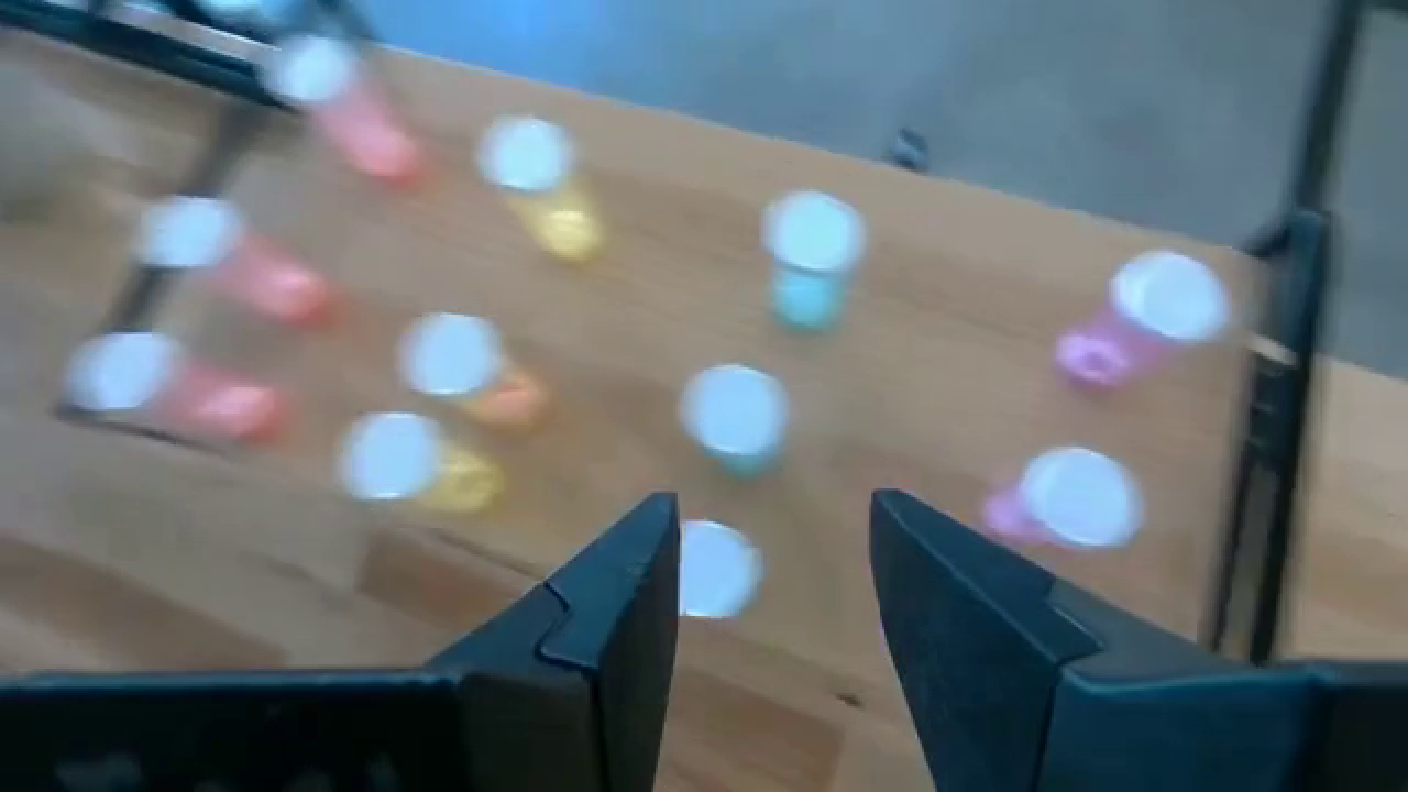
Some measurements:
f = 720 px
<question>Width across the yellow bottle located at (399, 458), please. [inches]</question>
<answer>Roughly 1.0in.</answer>
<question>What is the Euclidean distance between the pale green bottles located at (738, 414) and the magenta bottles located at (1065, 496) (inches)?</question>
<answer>Roughly 3.7in.</answer>
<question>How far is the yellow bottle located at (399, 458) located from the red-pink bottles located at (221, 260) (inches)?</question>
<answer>Roughly 4.0in.</answer>
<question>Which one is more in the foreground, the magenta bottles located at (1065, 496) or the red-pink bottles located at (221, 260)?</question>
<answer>The magenta bottles.</answer>
